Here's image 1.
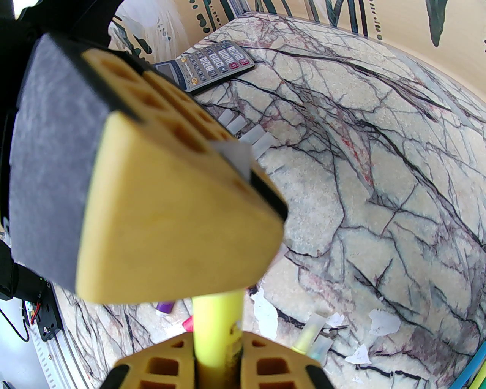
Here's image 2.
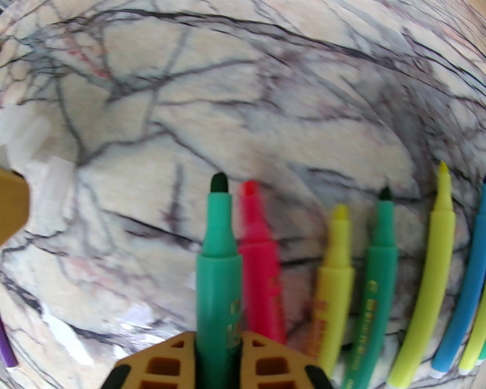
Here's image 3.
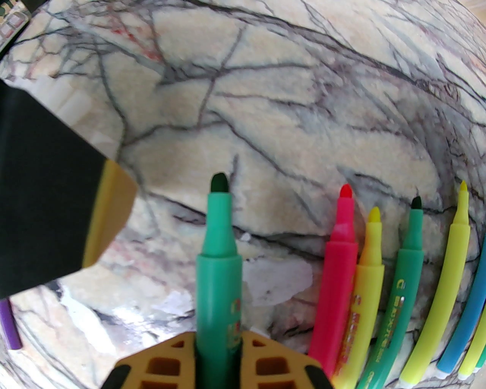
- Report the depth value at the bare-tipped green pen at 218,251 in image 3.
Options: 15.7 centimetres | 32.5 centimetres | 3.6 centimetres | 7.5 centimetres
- 7.5 centimetres
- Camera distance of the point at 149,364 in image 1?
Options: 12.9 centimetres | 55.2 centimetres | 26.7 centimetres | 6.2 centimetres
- 6.2 centimetres
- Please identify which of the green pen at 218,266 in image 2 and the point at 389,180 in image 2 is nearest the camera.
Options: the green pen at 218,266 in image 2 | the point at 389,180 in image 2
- the green pen at 218,266 in image 2
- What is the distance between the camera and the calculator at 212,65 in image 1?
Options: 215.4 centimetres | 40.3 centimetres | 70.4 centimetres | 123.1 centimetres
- 40.3 centimetres
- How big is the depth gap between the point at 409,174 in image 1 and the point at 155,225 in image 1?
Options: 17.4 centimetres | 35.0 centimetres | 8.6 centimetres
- 17.4 centimetres
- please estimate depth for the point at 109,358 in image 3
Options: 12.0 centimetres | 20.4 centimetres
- 12.0 centimetres
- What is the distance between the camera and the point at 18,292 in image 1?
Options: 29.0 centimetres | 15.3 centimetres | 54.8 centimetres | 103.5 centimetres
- 29.0 centimetres
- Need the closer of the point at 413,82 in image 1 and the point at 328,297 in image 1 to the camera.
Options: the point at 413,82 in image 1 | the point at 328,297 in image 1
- the point at 328,297 in image 1
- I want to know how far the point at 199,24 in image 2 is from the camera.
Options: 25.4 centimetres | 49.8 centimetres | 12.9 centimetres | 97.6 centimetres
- 12.9 centimetres
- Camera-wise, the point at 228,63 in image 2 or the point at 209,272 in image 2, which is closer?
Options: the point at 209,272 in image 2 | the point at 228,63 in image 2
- the point at 209,272 in image 2
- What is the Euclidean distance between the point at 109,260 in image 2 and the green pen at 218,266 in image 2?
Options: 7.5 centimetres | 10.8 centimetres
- 7.5 centimetres
